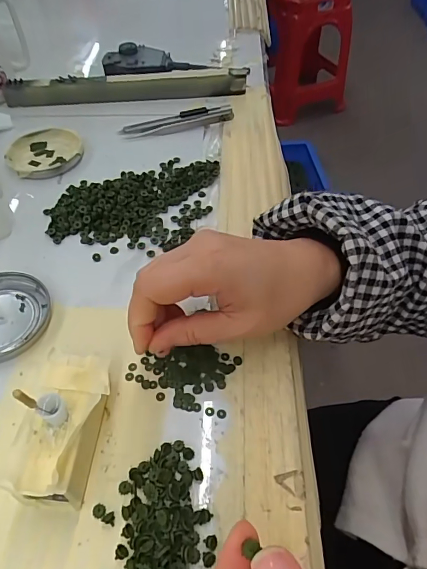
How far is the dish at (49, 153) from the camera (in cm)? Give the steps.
Edges: (6, 162), (83, 144)
Actual size: about 8.5 cm
Size in the image = sqrt((83 - 6)^2 + (162 - 144)^2) = 79 px
Focal length: about 410 px
Depth = focal length * actual size / size in the image = 410 * 8.5 / 79 = 44.1 cm
